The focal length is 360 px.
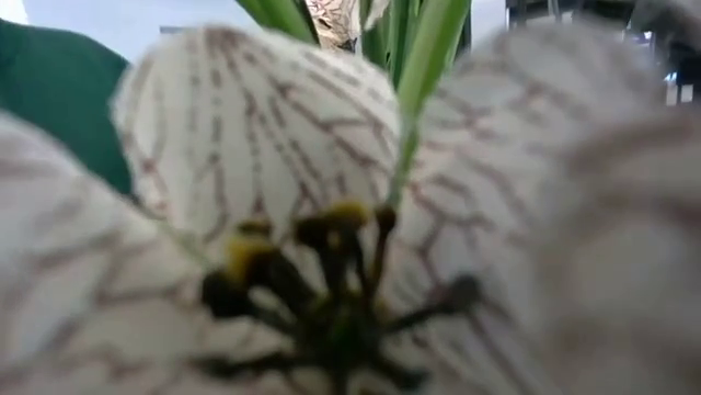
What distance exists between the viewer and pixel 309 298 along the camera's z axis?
0.229 ft
